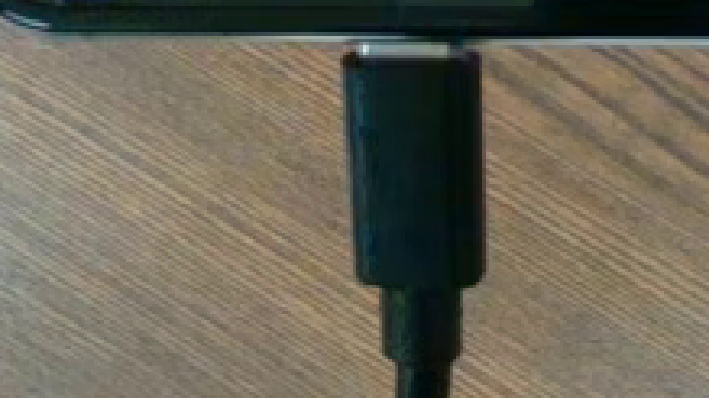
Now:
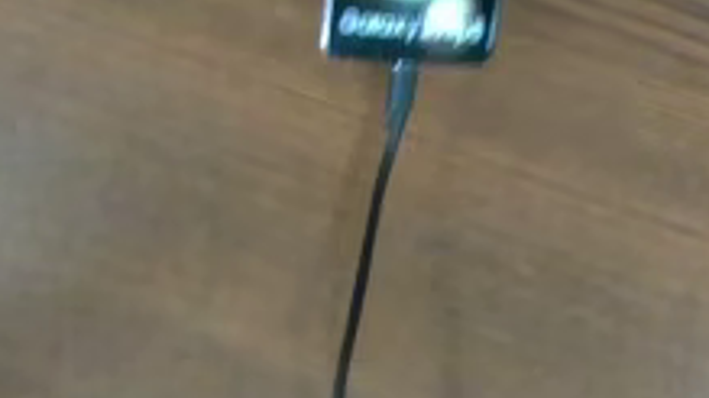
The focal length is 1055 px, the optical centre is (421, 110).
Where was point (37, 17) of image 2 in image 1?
[28, 117]
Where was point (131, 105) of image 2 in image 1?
[151, 288]
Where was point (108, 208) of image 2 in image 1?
out of view
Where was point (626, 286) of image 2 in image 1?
out of view
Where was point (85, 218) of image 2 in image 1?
out of view
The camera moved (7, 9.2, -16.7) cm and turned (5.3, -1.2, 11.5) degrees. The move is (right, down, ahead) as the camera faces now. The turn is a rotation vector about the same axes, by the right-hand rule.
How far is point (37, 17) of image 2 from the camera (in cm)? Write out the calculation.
In image 1: (28, 117)
Lens distortion: small
With the camera's turn undone = (28, 117) rotated by (-5.3, 1.2, -11.5) degrees = (69, 290)
Disparity in y = 290 - 17 = 273 px
Pixels from centre = 290 - 110 = 180 px
Depth = (focal length × move down - pixels from centre × move ahead) / disparity = (1055 × 9.2 - 180 × (-16.7)) / 273 = (9706 - (-3006)) / 273 = 12712 / 273 = 46.6 cm
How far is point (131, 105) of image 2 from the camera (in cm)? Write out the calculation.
In image 1: (151, 288)
Lens distortion: small
With the camera's turn undone = (151, 288) rotated by (-5.3, 1.2, -11.5) degrees = (220, 438)
Disparity in y = 438 - 105 = 333 px
Pixels from centre = 438 - 110 = 328 px
Depth = (focal length × move down - pixels from centre × move ahead) / disparity = (1055 × 9.2 - 328 × (-16.7)) / 333 = (9706 - (-5477.6)) / 333 = 15183.6 / 333 = 45.6 cm
